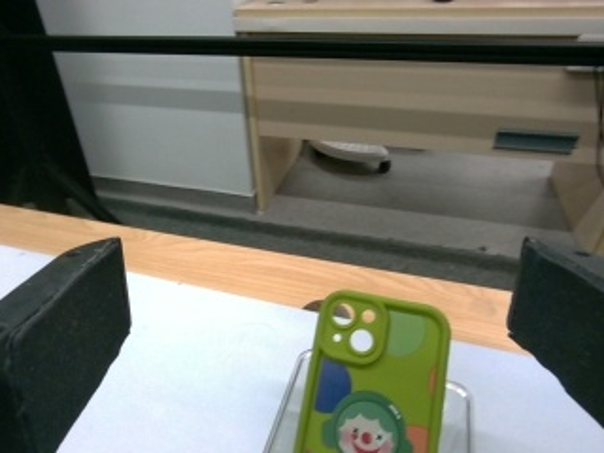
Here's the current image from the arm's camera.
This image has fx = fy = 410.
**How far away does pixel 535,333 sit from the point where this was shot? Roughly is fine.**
89mm

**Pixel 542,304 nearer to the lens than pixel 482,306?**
yes

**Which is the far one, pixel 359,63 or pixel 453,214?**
pixel 453,214

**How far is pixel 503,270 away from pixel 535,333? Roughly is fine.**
1440mm

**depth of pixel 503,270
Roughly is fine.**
1385mm

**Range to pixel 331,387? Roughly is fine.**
239mm

